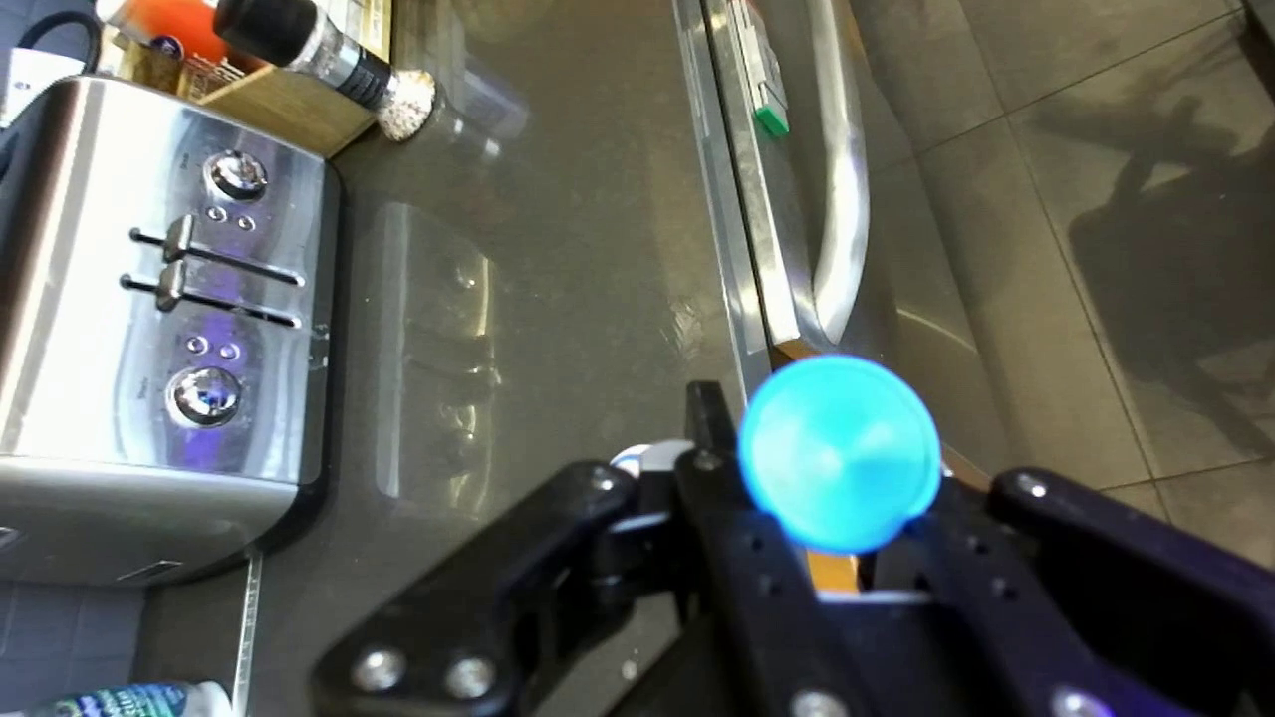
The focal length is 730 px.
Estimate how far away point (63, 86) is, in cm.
47.8
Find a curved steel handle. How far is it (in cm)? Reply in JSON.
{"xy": [843, 250], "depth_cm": 42.1}
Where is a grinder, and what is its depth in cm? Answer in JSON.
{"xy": [281, 31], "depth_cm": 48.7}
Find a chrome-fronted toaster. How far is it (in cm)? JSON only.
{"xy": [170, 210], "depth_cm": 47.5}
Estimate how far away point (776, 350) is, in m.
0.382
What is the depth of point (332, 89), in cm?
54.3
